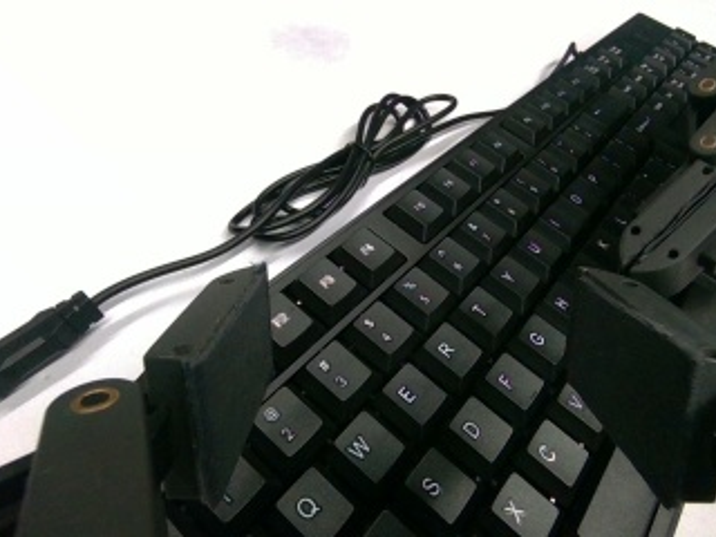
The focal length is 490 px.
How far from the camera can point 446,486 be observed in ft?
0.385

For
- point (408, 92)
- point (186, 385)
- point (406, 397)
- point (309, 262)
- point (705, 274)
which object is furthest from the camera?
point (408, 92)

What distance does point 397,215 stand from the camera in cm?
17.3

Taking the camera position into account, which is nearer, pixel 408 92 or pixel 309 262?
pixel 309 262

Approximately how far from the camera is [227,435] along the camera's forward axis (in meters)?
0.079

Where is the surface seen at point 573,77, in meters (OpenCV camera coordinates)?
(0.116, -0.103, 0.255)

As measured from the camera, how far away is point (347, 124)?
237 mm

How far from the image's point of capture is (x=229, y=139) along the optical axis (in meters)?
0.217

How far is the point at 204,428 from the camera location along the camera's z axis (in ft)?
0.233

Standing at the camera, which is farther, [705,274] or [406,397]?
[705,274]

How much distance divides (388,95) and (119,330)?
15.9 centimetres

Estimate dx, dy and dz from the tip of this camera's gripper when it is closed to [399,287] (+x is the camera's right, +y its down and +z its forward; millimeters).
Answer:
(-1, -2, 38)

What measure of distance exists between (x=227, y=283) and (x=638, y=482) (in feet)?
0.389

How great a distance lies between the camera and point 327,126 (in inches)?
9.18

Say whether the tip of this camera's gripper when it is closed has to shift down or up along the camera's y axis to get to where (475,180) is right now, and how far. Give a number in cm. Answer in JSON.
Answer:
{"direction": "up", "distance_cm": 4.2}

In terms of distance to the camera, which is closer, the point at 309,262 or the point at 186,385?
the point at 186,385

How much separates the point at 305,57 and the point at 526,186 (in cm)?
15.0

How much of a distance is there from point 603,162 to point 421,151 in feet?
0.267

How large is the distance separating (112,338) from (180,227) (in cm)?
4.9

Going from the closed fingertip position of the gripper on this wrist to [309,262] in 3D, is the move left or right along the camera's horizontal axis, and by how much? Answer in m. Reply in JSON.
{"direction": "left", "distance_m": 0.030}

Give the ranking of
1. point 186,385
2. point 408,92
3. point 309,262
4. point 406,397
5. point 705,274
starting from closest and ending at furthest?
point 186,385 → point 406,397 → point 309,262 → point 705,274 → point 408,92

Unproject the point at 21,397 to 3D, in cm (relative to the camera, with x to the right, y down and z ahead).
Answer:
(-9.3, 3.6, 13.7)

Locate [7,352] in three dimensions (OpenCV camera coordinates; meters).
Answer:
(-0.095, 0.023, 0.135)

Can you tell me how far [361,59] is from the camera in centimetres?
27.6

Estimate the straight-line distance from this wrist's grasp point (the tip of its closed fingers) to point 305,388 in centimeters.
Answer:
4.1

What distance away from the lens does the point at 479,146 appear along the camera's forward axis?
0.203 meters

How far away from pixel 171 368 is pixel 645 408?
0.233ft
